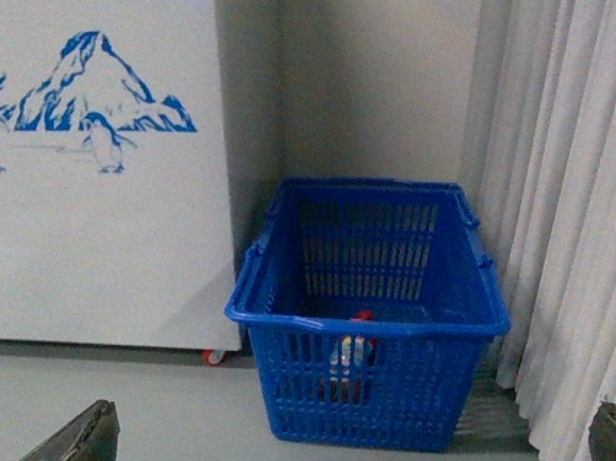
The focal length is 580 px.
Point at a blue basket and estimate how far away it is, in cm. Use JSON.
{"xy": [345, 247], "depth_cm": 106.3}
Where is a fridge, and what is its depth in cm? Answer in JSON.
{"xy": [61, 102], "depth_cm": 74.5}
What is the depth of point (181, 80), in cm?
72.8
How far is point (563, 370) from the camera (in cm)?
71.2
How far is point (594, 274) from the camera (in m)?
0.61
